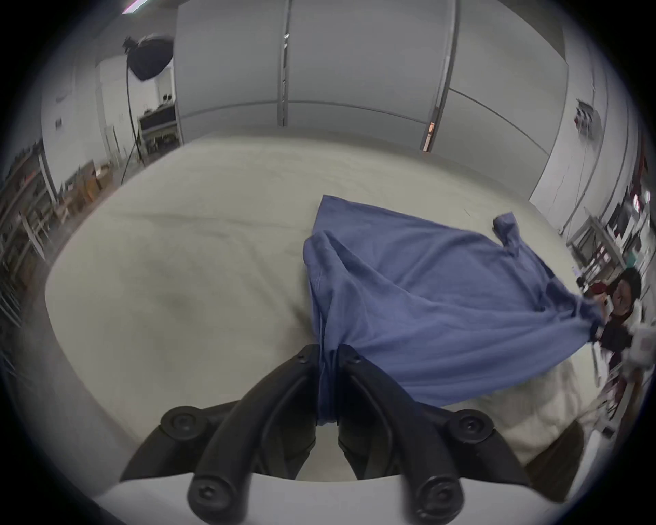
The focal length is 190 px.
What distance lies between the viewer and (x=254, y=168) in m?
0.426

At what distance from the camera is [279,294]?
21.8 centimetres

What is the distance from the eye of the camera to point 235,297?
0.208 m

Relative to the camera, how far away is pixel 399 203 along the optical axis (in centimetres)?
37.4

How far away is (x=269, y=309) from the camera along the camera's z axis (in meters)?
0.205

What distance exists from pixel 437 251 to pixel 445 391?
185mm

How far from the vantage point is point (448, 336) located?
163 mm

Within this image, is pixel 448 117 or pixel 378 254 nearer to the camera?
pixel 378 254

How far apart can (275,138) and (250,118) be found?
79.9cm

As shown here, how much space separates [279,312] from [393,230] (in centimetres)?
19.6

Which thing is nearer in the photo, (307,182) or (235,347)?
(235,347)

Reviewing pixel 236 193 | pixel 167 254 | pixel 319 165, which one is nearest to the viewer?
pixel 167 254

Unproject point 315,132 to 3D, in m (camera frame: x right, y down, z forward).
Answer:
(-0.057, -0.594, 0.751)

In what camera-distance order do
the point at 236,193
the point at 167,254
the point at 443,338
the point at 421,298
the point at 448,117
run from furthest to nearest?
the point at 448,117 > the point at 236,193 > the point at 167,254 > the point at 421,298 > the point at 443,338

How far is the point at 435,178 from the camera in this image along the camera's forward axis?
0.524 meters

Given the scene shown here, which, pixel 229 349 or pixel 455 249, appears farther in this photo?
pixel 455 249

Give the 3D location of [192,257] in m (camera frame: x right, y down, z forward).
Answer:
(-0.194, -0.009, 0.235)

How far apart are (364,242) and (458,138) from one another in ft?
4.624

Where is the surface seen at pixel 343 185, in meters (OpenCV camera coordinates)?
(0.032, -0.167, 0.394)

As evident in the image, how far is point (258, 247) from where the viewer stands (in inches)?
10.22

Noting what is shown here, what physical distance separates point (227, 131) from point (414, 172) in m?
0.899

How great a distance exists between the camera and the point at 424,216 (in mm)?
354

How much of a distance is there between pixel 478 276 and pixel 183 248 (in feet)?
1.447
